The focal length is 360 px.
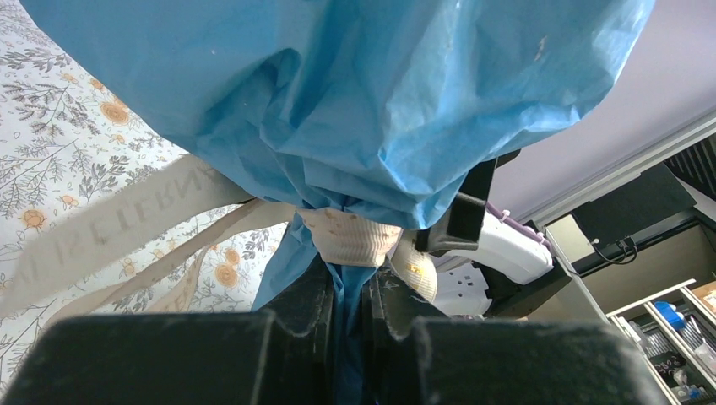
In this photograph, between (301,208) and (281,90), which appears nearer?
(281,90)

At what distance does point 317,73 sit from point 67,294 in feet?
1.39

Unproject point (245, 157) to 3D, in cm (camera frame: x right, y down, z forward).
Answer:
(-3.2, -1.4, 10.0)

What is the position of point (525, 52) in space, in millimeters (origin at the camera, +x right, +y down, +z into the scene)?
(34, -32, 74)

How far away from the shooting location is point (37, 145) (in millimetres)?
428

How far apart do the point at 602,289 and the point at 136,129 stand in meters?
4.52

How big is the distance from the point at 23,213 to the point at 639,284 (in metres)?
4.82

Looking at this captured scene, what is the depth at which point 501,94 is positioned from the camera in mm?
78

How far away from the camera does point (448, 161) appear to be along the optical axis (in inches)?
3.23

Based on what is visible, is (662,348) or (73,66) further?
(662,348)

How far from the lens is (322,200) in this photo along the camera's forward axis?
0.10 meters

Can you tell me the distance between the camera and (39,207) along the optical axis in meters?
0.39

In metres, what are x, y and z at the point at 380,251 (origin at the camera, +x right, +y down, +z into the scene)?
(0.006, 0.013, 0.106)

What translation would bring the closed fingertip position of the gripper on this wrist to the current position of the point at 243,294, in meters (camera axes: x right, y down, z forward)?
(-0.177, 0.116, 0.409)

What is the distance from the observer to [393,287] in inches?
3.72

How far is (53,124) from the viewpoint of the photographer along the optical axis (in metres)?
0.46

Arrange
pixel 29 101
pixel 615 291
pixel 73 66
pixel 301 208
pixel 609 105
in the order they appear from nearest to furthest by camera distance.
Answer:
pixel 301 208
pixel 29 101
pixel 73 66
pixel 609 105
pixel 615 291

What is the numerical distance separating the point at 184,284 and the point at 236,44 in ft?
1.52

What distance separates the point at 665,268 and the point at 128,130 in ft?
15.66

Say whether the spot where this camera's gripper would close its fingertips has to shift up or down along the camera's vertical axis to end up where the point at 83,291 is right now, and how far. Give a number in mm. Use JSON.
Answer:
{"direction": "down", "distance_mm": 72}

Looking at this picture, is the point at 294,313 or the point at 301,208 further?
the point at 301,208

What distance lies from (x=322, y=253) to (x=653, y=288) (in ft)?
15.99

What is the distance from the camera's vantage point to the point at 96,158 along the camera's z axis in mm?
482

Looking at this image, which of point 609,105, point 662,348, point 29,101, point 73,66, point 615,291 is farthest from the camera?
point 615,291

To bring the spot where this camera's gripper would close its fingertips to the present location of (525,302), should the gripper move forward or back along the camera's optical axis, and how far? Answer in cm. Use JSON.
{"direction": "forward", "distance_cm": 32.7}

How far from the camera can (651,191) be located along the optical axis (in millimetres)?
798

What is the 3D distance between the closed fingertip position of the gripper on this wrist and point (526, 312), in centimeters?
43.8
